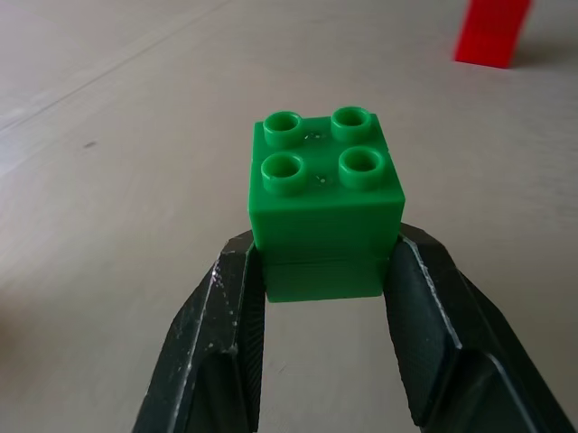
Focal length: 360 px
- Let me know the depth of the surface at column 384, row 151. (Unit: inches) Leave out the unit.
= 3.2
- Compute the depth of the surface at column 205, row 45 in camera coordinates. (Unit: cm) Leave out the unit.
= 25.9
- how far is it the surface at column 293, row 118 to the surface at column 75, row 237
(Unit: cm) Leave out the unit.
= 11.0
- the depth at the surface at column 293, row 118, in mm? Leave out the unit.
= 87
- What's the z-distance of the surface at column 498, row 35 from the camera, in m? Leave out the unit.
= 0.198
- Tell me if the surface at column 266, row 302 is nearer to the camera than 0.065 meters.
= No
